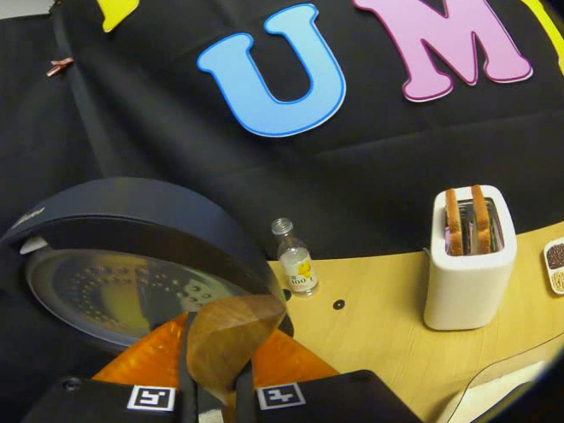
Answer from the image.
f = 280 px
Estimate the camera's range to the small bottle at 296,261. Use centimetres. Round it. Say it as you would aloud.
Fifty-four centimetres.
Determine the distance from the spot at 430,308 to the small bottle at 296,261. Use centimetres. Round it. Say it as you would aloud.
Twenty-nine centimetres.
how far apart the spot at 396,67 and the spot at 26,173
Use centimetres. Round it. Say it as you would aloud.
One hundred nine centimetres.
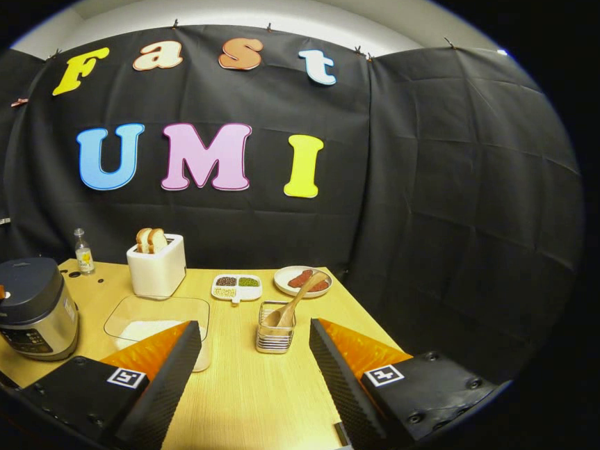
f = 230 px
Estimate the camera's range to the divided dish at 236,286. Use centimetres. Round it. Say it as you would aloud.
Sixty-seven centimetres.
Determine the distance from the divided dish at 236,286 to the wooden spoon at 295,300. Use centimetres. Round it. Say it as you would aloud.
Twenty-nine centimetres.
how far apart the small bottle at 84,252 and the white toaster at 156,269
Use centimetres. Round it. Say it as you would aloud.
Thirty-seven centimetres.
